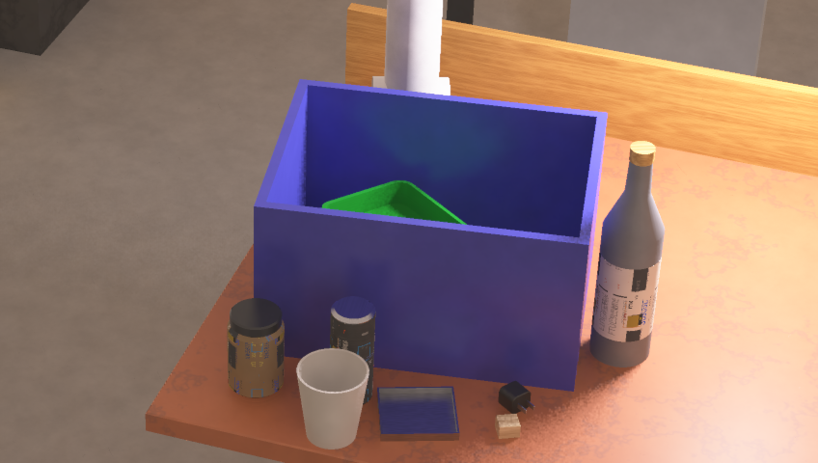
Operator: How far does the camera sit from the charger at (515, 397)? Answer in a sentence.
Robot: The depth at the charger at (515, 397) is 2.73 metres.
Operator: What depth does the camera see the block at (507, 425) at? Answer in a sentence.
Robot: In this image, the depth of the block at (507, 425) is roughly 2.70 metres.
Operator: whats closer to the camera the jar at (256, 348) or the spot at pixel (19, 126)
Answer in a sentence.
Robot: In this photo, of the jar at (256, 348) and the spot at pixel (19, 126), the one closer to the camera is the jar at (256, 348).
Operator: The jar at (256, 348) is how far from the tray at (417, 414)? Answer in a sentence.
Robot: A straight line from the tray at (417, 414) to the jar at (256, 348) would be 0.21 metres long.
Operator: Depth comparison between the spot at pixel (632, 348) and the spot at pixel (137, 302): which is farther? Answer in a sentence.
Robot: Of the spot at pixel (632, 348) and the spot at pixel (137, 302), the one with the larger depth is the spot at pixel (137, 302).
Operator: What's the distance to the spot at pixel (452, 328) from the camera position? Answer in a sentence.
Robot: The z-distance from the camera to the spot at pixel (452, 328) is 2.76 metres.
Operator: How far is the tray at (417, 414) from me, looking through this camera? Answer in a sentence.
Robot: The range from the camera to the tray at (417, 414) is 2.73 metres.
